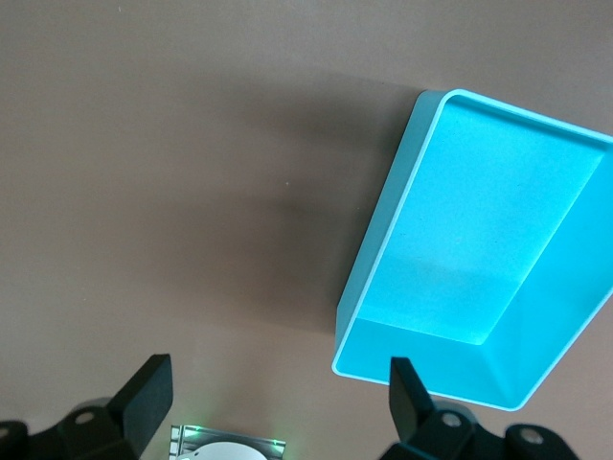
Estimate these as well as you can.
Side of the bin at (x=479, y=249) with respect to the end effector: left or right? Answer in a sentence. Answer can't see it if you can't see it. The side of the gripper that the bin at (x=479, y=249) is on is the right.
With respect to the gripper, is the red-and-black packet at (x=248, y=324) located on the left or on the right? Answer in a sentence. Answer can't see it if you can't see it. can't see it
